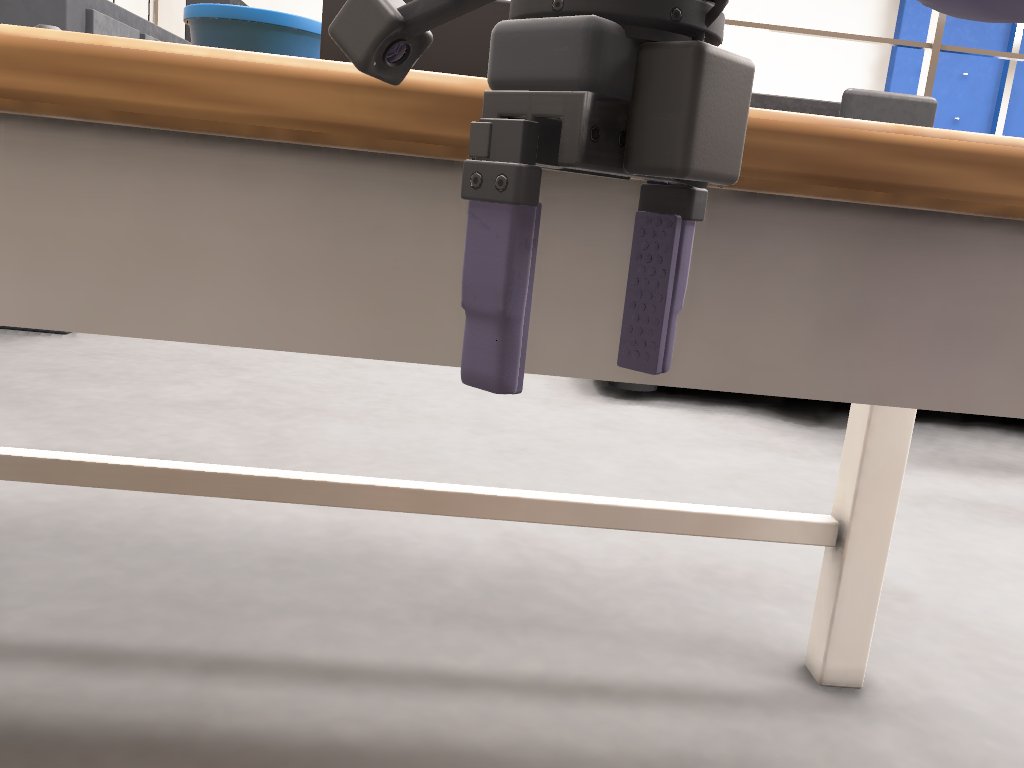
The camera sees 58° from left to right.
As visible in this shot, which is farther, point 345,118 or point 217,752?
point 217,752

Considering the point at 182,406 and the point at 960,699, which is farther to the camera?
the point at 182,406

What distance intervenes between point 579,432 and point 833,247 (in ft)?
7.804

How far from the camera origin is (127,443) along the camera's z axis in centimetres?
225.0

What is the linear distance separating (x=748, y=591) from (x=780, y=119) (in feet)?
4.874

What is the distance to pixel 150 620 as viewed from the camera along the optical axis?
1.411 m

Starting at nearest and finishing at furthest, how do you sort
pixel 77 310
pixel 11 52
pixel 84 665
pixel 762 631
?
pixel 11 52 → pixel 77 310 → pixel 84 665 → pixel 762 631

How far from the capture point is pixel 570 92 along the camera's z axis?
0.249 metres

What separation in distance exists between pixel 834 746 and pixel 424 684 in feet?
1.871

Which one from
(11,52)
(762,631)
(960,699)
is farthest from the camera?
(762,631)

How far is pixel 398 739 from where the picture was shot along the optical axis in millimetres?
1176

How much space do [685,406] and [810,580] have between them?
4.998 feet

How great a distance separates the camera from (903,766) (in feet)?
4.043

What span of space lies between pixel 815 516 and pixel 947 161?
107.8 cm

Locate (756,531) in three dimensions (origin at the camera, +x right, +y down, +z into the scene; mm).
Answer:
(364, 220, 1379)

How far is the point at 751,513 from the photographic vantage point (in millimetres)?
1384

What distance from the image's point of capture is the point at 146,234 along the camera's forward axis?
0.421 metres

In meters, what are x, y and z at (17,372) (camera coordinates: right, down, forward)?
(-1.509, -0.035, 2.824)

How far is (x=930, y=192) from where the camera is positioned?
1.324 feet

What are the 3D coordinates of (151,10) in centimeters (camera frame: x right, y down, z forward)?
(-248.9, -257.9, 638.9)

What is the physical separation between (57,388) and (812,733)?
7.483 feet

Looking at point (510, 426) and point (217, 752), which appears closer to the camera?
point (217, 752)

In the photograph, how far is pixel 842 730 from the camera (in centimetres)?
130.4
